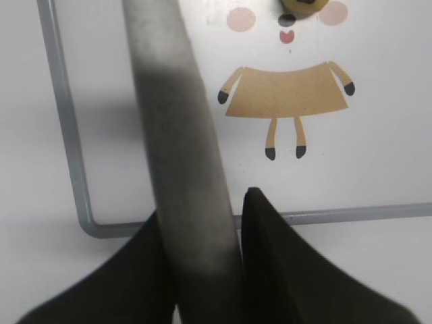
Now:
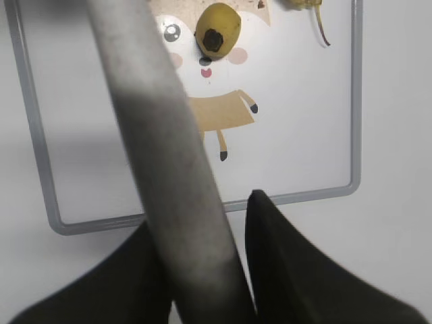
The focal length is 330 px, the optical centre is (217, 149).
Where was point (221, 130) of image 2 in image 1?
[301, 117]
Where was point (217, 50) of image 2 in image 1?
[310, 2]
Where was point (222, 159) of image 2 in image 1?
[298, 156]
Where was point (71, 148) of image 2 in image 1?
[107, 133]
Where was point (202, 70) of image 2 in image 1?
[282, 33]
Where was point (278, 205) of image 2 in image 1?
[366, 219]
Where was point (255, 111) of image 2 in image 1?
[350, 93]
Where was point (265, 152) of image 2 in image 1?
[358, 149]
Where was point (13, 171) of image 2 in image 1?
[38, 157]
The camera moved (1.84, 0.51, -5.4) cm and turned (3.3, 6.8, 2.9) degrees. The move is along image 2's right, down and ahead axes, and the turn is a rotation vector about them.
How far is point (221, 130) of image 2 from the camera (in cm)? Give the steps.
In image 1: (301, 117)
Lens distortion: small
Without the rotation = (301, 117) rotated by (-3.3, -6.8, -2.9) degrees = (259, 133)
Shift in x = 259 - 221 = 38 px
Pixels from centre = 259 - 217 = 42 px
Depth = (focal length * move right - pixels from centre * move ahead) / shift = (330 * 1.84 - 42 * (-5.4)) / 38 = (607.2 - (-226.8)) / 38 = 834 / 38 = 21.9 cm
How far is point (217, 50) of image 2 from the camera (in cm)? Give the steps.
In image 1: (310, 2)
Lens distortion: small
Without the rotation = (310, 2) rotated by (-3.3, -6.8, -2.9) degrees = (261, 24)
Shift in x = 261 - 217 = 44 px
Pixels from centre = 261 - 217 = 44 px
Depth = (focal length * move right - pixels from centre * move ahead) / shift = (330 * 1.84 - 44 * (-5.4)) / 44 = (607.2 - (-237.6)) / 44 = 844.8 / 44 = 19.2 cm
